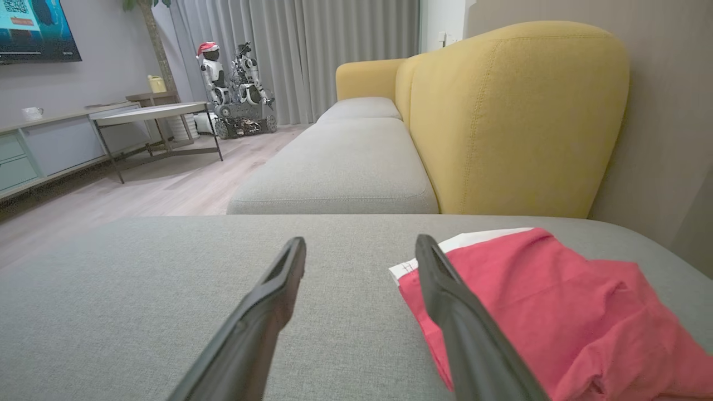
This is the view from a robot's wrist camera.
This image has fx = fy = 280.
> The surface at x=587, y=381 vs the surface at x=564, y=208, which is nearer the lens?
a: the surface at x=564, y=208
b: the surface at x=587, y=381
b
> Can you measure the surface at x=274, y=235 to the surface at x=564, y=208?
a: 23.5 inches
b: 52.6 inches
c: 78.6 inches
d: 35.1 inches
a
> Which one's nearer, the surface at x=536, y=283 or the surface at x=123, y=20?
a: the surface at x=536, y=283
b: the surface at x=123, y=20
a
> how far is the surface at x=396, y=16 from the surface at x=536, y=283 in real life
a: 151.9 inches
b: 87.8 inches
a
> How far is the surface at x=396, y=16 from me, looking through this camera?
a: 124.6 inches
b: 65.8 inches
c: 34.7 inches
d: 236.1 inches
a
> Estimate the distance between the camera and the surface at x=298, y=227.
a: 18.7 inches
b: 86.7 inches
c: 40.3 inches
d: 186.8 inches
a
> What's the z-distance of the surface at x=274, y=235 from the camera?
a: 10.7 inches
b: 17.7 inches
c: 29.0 inches
b
> I want to know how far the surface at x=123, y=20 is from the surface at x=587, y=381.
a: 156.6 inches
b: 99.5 inches
c: 246.4 inches
a
